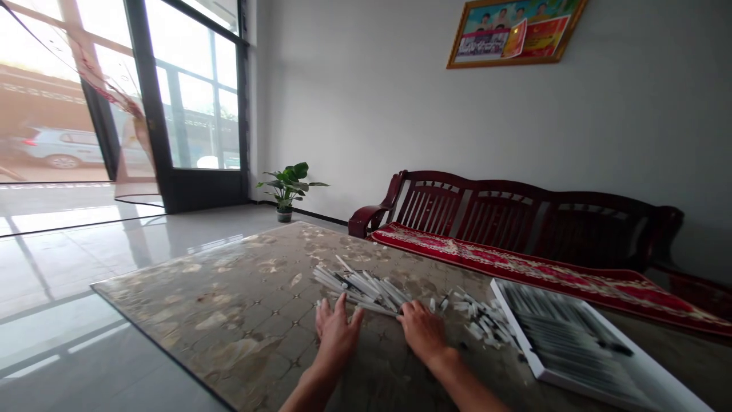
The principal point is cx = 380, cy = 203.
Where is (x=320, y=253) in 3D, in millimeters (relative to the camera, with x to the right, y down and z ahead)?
(-217, 242, 654)

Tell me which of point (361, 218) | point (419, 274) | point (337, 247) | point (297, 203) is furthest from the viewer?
point (297, 203)

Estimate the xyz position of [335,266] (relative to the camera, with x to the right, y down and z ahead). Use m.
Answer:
(-0.145, 0.272, 0.584)

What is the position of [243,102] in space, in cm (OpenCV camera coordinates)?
(-152.1, -149.8, 200.3)

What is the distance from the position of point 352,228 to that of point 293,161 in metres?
1.38

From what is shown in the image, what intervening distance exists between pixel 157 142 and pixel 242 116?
35.31 inches

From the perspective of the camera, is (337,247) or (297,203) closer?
(337,247)

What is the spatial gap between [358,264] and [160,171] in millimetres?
2262

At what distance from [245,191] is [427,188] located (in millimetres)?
2364

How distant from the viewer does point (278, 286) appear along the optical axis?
468mm

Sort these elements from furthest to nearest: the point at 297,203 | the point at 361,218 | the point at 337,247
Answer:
the point at 297,203 > the point at 361,218 > the point at 337,247

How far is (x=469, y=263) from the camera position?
0.95 meters

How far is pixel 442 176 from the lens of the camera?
146.8 cm

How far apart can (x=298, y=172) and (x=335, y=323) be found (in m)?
1.81

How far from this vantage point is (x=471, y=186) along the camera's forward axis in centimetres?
141.4

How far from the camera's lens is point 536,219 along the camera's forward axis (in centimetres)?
130.0

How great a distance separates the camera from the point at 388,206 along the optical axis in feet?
5.12

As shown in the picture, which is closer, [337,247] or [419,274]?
[419,274]

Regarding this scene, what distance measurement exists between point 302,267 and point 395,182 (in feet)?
3.85

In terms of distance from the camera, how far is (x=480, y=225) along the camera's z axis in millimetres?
1395

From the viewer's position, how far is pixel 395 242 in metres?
1.07

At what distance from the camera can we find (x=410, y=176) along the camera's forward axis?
5.002 feet
